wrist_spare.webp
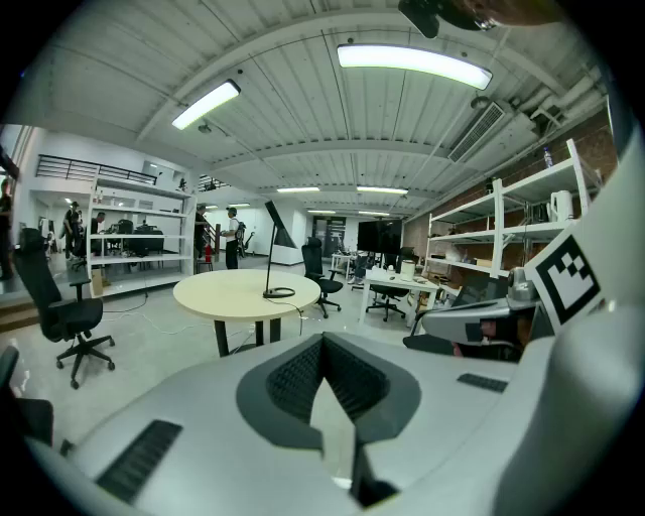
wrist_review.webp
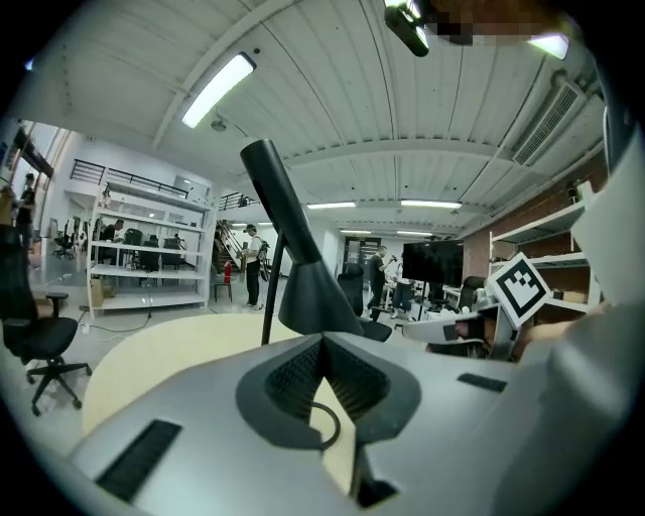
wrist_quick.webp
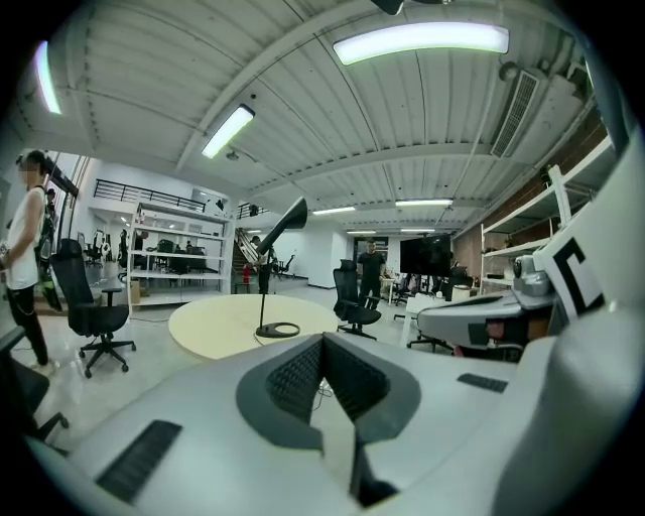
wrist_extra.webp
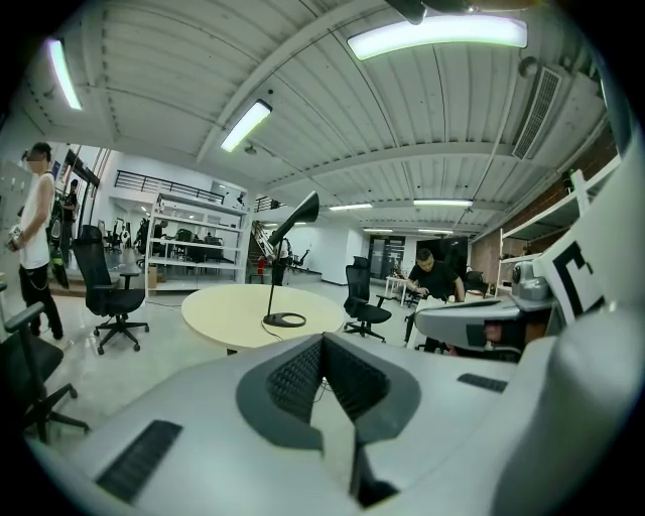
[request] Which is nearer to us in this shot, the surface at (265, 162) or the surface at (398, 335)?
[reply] Between the surface at (265, 162) and the surface at (398, 335), the one that comes first in depth is the surface at (398, 335).
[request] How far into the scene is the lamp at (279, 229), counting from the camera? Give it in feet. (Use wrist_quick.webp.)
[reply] The camera is separated from the lamp at (279, 229) by 2.2 ft.
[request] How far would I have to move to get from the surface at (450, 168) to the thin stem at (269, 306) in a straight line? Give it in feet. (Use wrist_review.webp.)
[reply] The distance of the surface at (450, 168) from the thin stem at (269, 306) is about 10.8 ft.
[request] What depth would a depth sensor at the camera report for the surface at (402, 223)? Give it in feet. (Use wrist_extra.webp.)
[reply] The camera is separated from the surface at (402, 223) by 16.8 ft.
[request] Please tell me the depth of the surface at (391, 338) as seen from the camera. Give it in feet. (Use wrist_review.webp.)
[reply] Measured from the camera, the surface at (391, 338) is 7.5 ft away.
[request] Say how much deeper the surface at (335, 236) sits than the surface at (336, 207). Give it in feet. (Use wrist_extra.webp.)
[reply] The depth gap between the surface at (336, 207) and the farther surface at (335, 236) is 5.4 ft.
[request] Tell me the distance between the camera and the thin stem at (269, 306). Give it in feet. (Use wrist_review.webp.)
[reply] The camera sees the thin stem at (269, 306) at a depth of 0.6 ft.
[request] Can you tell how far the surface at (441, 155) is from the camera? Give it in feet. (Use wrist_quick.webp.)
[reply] The surface at (441, 155) lies at roughly 5.3 ft from the camera.
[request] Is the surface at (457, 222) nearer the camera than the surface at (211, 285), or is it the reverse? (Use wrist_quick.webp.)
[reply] Comparing the surface at (457, 222) with the surface at (211, 285), the nearer to the camera is the surface at (211, 285).
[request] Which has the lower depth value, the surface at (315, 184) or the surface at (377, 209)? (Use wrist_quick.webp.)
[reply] Comparing how far the surface at (315, 184) and the surface at (377, 209) are from the camera, the nearer is the surface at (315, 184).
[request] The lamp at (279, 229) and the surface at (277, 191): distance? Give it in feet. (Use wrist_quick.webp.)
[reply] distance from the lamp at (279, 229) to the surface at (277, 191) is roughly 12.7 ft
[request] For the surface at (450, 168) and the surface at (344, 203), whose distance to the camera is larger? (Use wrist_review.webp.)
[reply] Of the surface at (450, 168) and the surface at (344, 203), the camera is farther from the surface at (344, 203).
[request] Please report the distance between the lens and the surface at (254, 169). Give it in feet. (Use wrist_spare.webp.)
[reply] The depth of the surface at (254, 169) is 12.0 ft.
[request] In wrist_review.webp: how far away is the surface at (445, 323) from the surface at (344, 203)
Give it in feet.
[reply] The surface at (344, 203) and the surface at (445, 323) are 11.5 ft apart.
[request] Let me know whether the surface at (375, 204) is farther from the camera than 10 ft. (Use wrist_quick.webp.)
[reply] yes
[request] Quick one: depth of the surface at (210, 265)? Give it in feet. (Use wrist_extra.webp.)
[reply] The surface at (210, 265) sits 9.0 ft from the camera.
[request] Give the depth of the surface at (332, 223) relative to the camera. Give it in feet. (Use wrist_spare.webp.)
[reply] Judging by eye, the surface at (332, 223) is 19.3 ft from the camera.
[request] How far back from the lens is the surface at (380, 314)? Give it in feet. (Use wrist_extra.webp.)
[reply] Along the camera's viewing axis, the surface at (380, 314) is 6.2 ft out.
